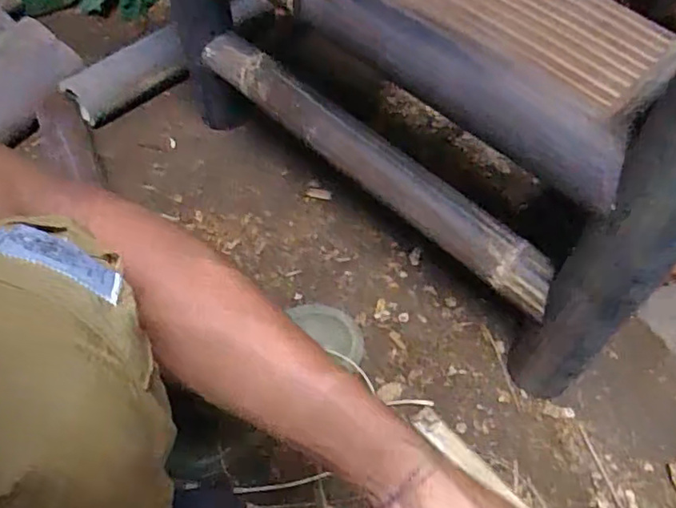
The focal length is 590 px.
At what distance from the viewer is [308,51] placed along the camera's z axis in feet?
3.08

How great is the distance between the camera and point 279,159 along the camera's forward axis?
2.782 ft

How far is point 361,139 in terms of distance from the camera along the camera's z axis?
0.65 meters

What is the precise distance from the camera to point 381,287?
743mm

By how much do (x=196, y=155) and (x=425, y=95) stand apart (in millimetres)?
473

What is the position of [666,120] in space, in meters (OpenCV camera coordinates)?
(0.200, -0.081, 0.359)

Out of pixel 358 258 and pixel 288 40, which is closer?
pixel 358 258

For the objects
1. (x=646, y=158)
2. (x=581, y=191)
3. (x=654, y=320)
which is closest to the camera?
(x=646, y=158)

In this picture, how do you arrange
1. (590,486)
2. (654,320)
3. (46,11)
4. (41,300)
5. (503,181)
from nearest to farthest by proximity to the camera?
1. (41,300)
2. (590,486)
3. (654,320)
4. (503,181)
5. (46,11)

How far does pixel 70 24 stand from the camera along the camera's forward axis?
103.4cm

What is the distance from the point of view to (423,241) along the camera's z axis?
77.2 centimetres

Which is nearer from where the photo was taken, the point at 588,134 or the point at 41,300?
the point at 41,300

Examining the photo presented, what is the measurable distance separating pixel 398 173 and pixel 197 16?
0.33m

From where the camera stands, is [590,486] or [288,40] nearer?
[590,486]

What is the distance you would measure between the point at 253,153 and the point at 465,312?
381mm

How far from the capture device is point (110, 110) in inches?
34.37

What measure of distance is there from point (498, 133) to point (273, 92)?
0.33 metres

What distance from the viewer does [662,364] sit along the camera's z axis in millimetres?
682

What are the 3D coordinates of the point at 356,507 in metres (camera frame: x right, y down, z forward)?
(0.018, 0.251, 0.585)

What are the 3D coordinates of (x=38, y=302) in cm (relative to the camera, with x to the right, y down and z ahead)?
(-9.6, 1.6, 19.0)

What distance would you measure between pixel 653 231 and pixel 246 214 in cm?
52.1

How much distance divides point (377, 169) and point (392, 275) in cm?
17.1

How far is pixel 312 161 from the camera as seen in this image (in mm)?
841
